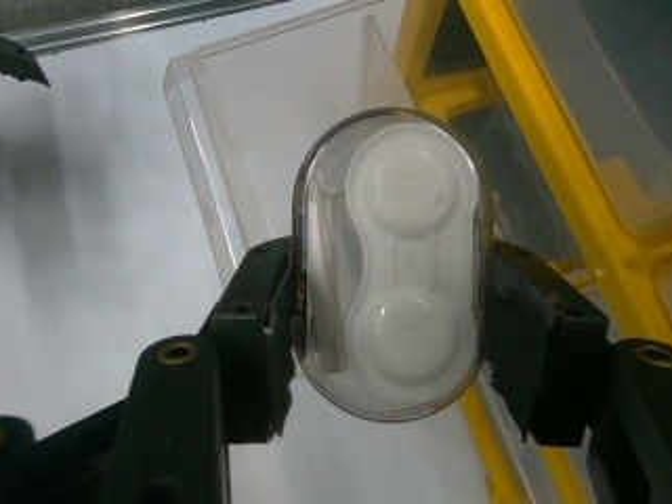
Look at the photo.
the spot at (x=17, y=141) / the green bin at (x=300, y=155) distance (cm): green bin not found
